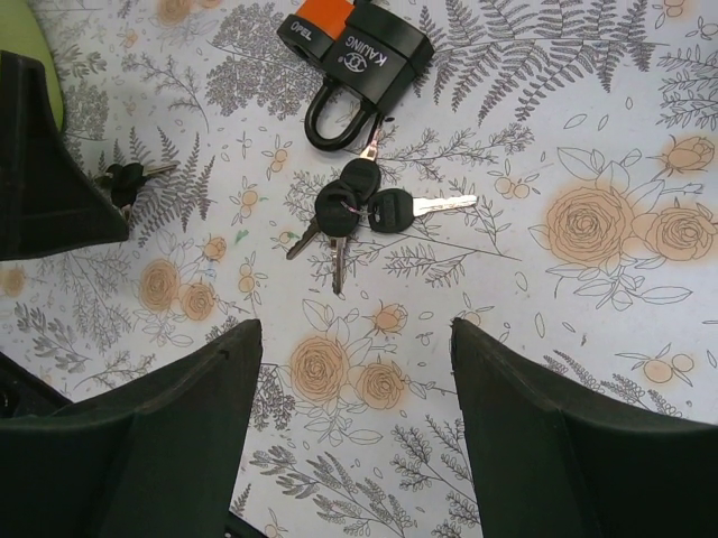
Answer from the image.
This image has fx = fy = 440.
Is the black padlock seen at (379, 53) inside the sphere of radius 10 centimeters centered on the gripper fingertips? Answer: nope
Will moving the gripper forward by 50 centimeters undershoot the orange-bodied padlock seen at (310, 30) at the fingertips? Answer: nope
Along the horizontal axis, does the orange-bodied padlock seen at (310, 30) sit right of the gripper? Answer: nope
right or left: the black-headed key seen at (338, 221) position relative to gripper in the photo? Answer: left
Would a 24 centimeters forward shift leave the gripper's fingertips beyond the black-headed key? Answer: yep
To get the black-headed key onto the orange-bodied padlock seen at (310, 30), is the required image direction down or up? Answer: up
